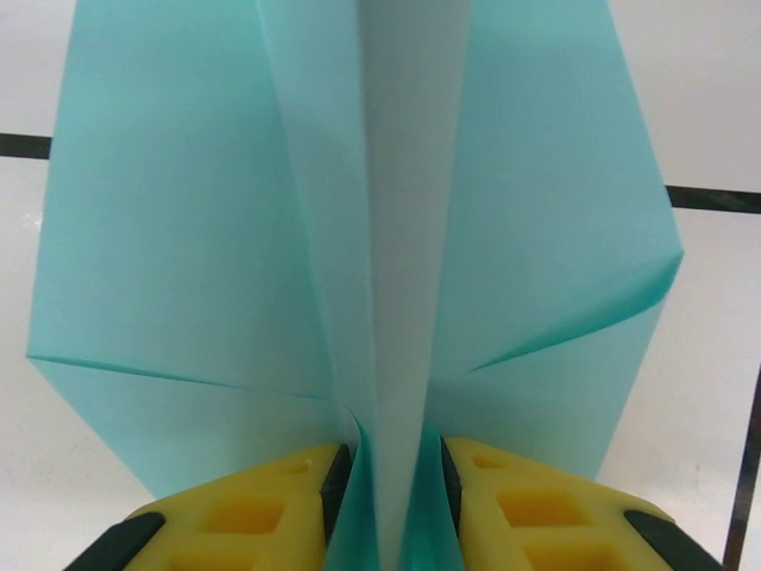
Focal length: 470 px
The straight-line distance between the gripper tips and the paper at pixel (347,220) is 1.9 inches.
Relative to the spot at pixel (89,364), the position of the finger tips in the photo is lower.
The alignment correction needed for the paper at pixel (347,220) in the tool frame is 0.3 inches to the left and 1.8 inches up.
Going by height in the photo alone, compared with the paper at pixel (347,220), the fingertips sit lower.
